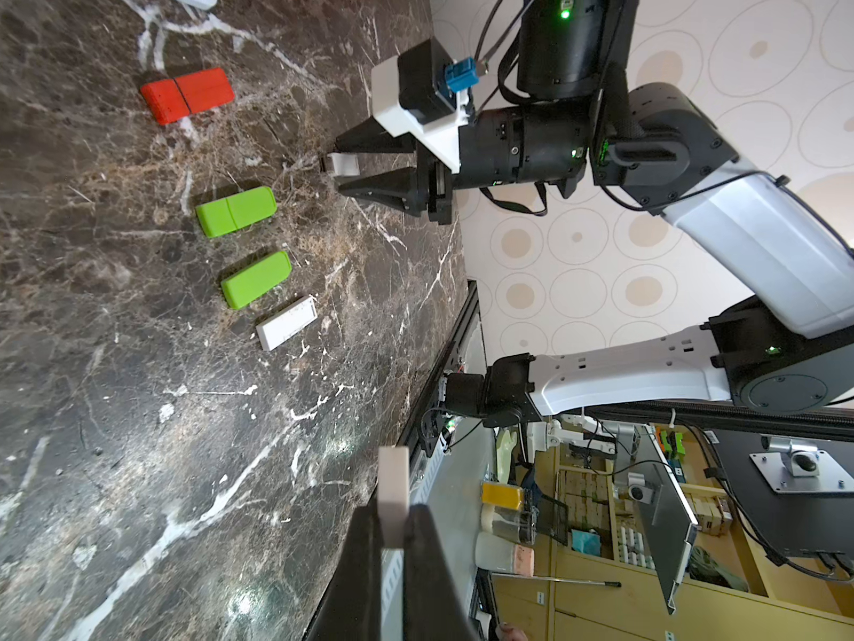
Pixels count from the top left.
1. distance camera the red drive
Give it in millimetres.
195 millimeters
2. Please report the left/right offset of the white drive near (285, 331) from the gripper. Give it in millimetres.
left by 76 millimeters
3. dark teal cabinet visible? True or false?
false
